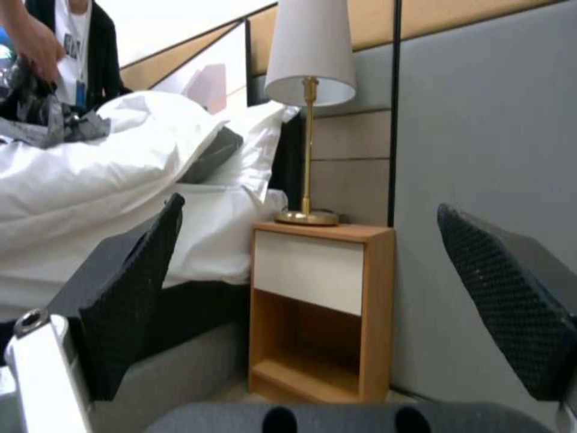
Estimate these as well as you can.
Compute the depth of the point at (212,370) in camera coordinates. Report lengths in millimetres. Roughly 909 millimetres from the viewpoint.
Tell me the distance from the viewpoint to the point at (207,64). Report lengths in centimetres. Close to 137.4 centimetres.
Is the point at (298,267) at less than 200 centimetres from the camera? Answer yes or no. Yes.
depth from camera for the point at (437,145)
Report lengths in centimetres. It's roughly 88.5 centimetres from the lens.
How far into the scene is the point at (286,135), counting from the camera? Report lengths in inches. That's 44.3 inches.
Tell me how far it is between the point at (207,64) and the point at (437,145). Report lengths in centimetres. Straight line: 103.8 centimetres.
